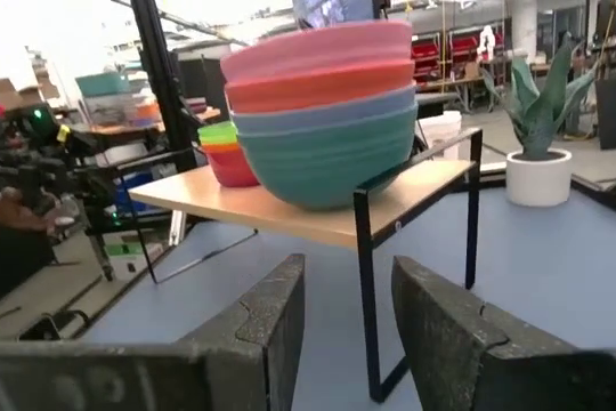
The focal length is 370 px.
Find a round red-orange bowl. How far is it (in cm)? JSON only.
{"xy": [313, 89], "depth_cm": 23.6}
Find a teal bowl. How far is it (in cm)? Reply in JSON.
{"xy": [313, 163], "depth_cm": 25.8}
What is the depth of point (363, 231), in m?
0.241
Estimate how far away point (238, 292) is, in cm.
50.4
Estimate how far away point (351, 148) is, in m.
0.254
